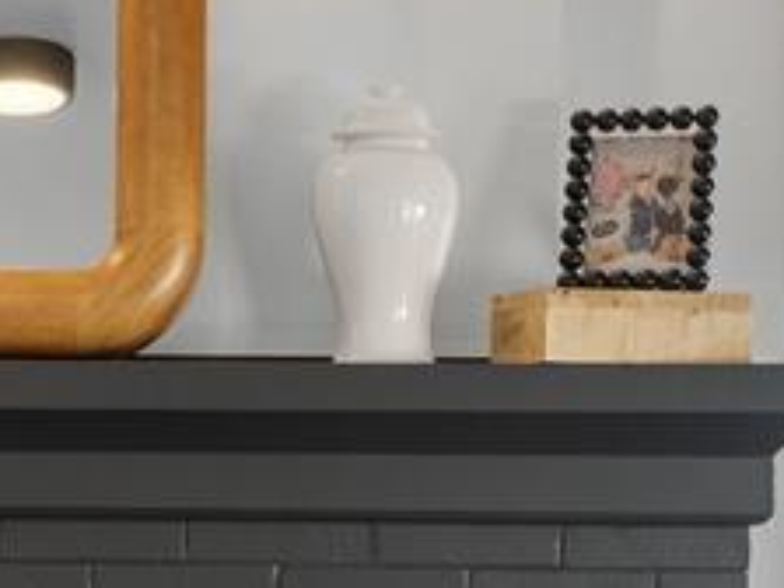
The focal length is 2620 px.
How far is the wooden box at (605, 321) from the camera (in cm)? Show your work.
Opposite edges: (489, 326), (751, 326)
Real size ≈ 28.0 cm
Size in pixels = 751 - 489 = 262 px
Depth = focal length * real size / size in pixels = 2620 * 28.0 / 262 = 280.0 cm
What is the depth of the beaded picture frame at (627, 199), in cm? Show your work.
Opposite edges: (636, 108), (636, 291)
Real size ≈ 20.2 cm
Size in pixels = 291 - 108 = 183 px
Depth = focal length * real size / size in pixels = 2620 * 20.2 / 183 = 289.2 cm
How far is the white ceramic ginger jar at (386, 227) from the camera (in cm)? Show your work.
Opposite edges: (388, 90), (386, 365)
Real size ≈ 29.9 cm
Size in pixels = sqrt((388 - 386)^2 + (365 - 90)^2) = 275 px
Depth = focal length * real size / size in pixels = 2620 * 29.9 / 275 = 284.9 cm
